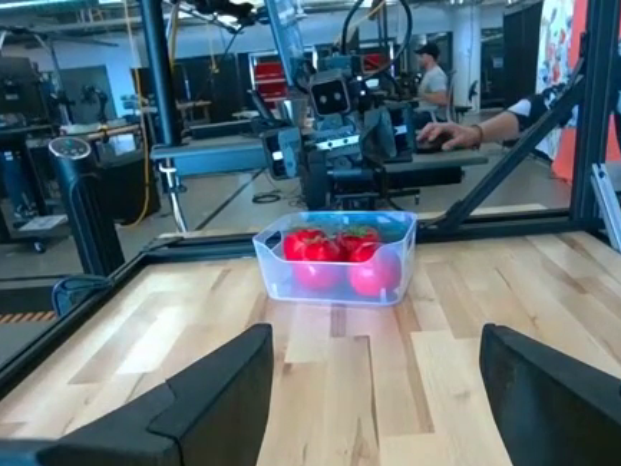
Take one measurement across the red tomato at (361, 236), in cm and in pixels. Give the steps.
Real span ≈ 5.7 cm
Endpoints: (340, 244), (378, 231)
Apparent span = √((378 - 340)² + (244 - 231)²) = 40 px
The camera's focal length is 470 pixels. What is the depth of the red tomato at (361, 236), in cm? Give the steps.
Distance = focal length · real span / apparent span = 470 · 5.7 / 40 = 67.0 cm
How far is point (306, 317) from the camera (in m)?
0.556
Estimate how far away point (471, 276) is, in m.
0.625
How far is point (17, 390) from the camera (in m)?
0.461
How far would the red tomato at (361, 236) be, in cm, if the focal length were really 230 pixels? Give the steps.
Distance = focal length · real span / apparent span = 230 · 5.7 / 40 = 32.8 cm
